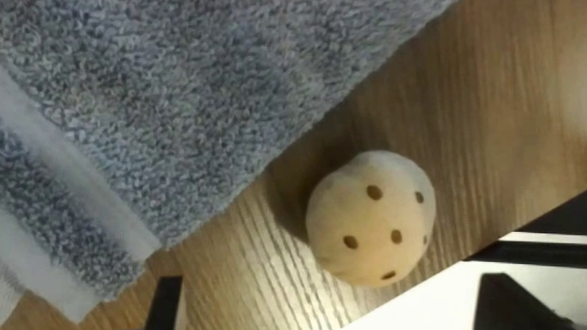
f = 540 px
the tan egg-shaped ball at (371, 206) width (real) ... 5 cm
